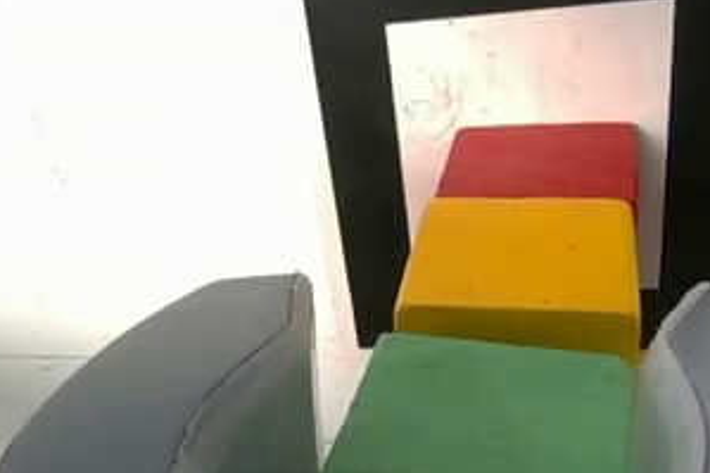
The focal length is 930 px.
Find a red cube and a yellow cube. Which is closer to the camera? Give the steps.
Red cube: pixel (542, 160), depth: about 19.8 cm
Yellow cube: pixel (518, 274), depth: about 16.0 cm
Depths: 16.0 < 19.8
Closer to the camera: yellow cube
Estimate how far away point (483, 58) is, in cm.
20.7
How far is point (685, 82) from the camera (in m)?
0.200
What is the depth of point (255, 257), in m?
0.253
